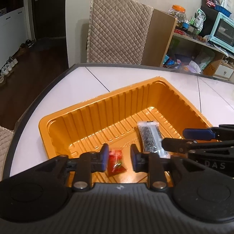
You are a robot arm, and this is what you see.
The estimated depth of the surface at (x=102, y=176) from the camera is 0.207 metres.
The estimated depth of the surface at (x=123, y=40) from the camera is 0.858 metres.
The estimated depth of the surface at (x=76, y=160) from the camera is 0.091 metres.
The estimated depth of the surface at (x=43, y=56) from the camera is 1.748 metres.
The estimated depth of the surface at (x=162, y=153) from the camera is 0.219 metres.
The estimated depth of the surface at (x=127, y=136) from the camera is 0.260 metres.
